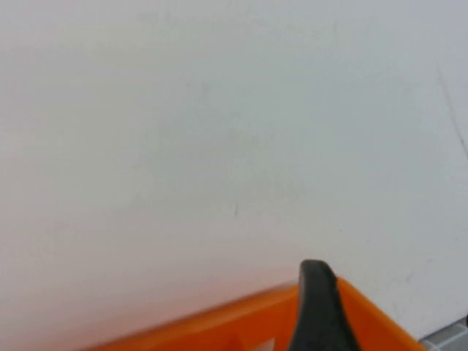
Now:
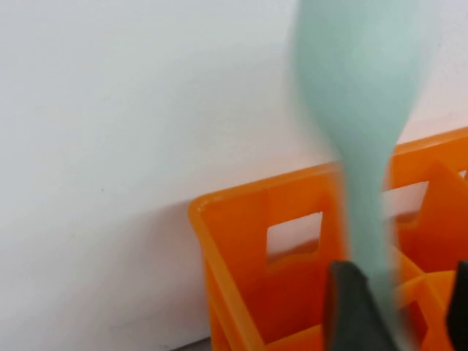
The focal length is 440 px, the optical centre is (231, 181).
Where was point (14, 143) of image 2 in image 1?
out of view
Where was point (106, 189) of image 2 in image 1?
out of view
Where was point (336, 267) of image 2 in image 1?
on the gripper
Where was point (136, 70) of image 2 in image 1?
out of view
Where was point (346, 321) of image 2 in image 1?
on the gripper
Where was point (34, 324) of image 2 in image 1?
out of view
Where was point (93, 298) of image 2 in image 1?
out of view
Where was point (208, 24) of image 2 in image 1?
out of view
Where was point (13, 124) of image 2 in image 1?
out of view
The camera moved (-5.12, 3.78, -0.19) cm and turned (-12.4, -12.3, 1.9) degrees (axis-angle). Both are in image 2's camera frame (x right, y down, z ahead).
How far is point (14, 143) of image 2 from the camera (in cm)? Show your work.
Same point in image 1: out of view, so can't triangulate
Depth by eye ≈ 18.2 cm
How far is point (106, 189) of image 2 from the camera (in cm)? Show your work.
Same point in image 1: out of view, so can't triangulate
Depth by eye ≈ 21.0 cm
